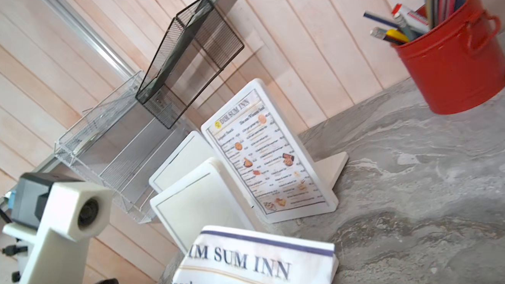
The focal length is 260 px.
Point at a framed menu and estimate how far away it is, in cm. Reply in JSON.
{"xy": [268, 159], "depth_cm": 41.3}
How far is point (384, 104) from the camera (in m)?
0.50
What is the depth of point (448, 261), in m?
0.24
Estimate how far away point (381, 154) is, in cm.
41.1
